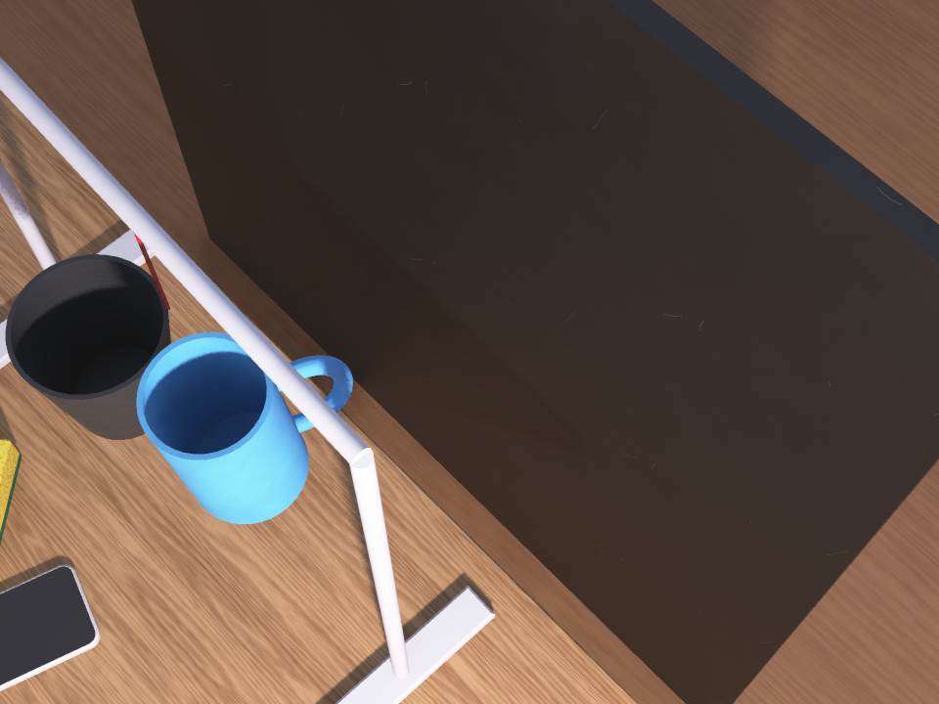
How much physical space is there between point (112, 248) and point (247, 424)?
470 millimetres

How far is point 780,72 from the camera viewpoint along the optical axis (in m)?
2.274

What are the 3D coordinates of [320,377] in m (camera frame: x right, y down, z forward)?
(-0.215, 0.037, 2.044)

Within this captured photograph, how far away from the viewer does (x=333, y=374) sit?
70.9cm

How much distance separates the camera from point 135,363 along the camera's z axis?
887mm

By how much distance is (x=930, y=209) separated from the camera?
2166mm

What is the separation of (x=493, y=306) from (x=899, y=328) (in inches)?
22.77

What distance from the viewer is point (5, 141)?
49.33 inches

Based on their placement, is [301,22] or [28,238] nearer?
[28,238]

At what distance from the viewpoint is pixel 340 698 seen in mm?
1035

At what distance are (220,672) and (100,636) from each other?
9.6cm

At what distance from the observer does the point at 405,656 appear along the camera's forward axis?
990mm

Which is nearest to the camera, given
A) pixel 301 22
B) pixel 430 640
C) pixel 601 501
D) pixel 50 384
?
pixel 50 384

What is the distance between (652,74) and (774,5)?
5.030 ft

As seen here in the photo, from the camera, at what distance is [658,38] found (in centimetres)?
87.1

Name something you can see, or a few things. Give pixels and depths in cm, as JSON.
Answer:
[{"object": "mug", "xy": [217, 412], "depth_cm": 76.8}]

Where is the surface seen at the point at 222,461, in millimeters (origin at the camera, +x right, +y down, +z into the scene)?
(-117, 51, 668)

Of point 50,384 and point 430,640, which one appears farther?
point 430,640
